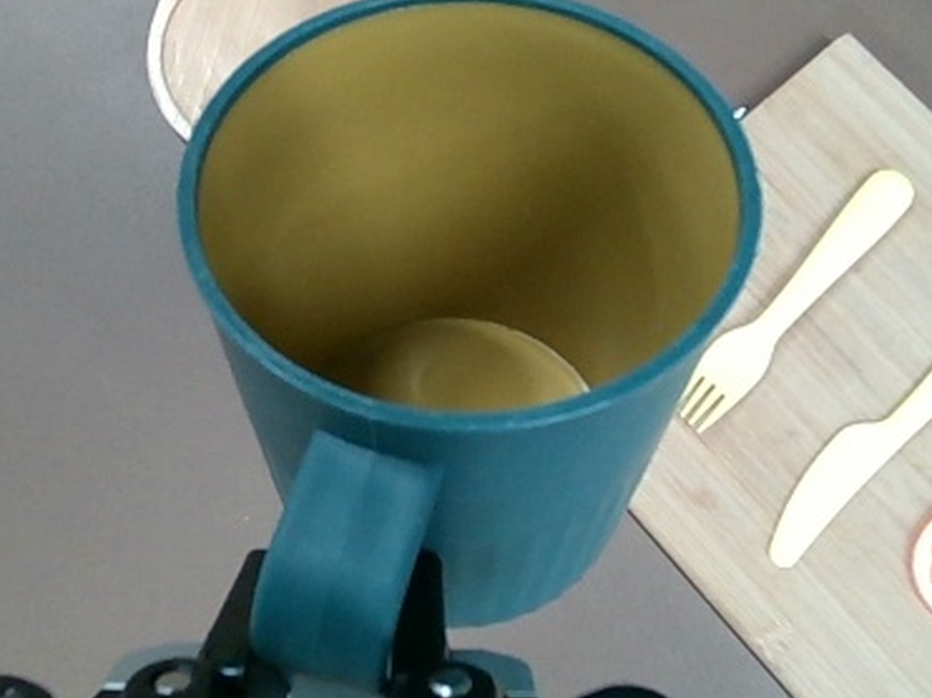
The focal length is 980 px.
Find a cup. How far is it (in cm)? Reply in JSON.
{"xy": [473, 204], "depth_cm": 20.6}
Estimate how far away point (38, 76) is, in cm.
53.3
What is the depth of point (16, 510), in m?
0.484
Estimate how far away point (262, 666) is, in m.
0.132
